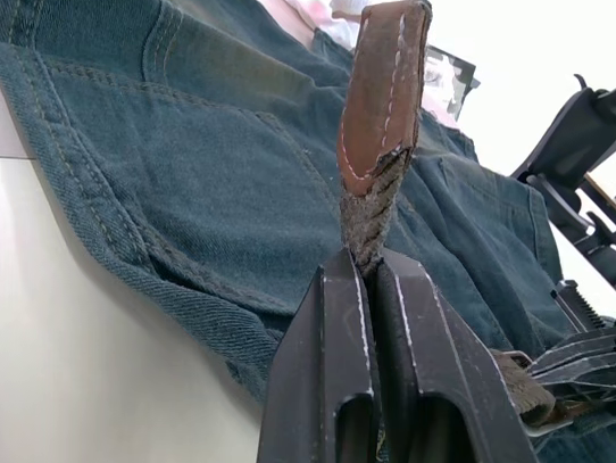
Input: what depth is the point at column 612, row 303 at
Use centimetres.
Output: It's about 53.0 cm away.
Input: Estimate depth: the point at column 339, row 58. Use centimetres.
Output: Depth: 49.9 cm.
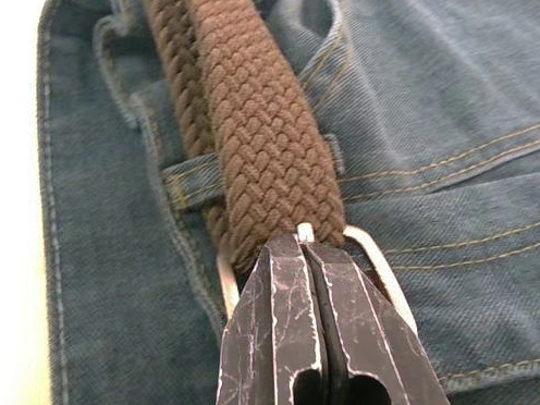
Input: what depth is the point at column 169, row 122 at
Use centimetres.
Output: It's about 13.1 cm away.
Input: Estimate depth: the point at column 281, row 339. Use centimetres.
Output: Depth: 6.2 cm.
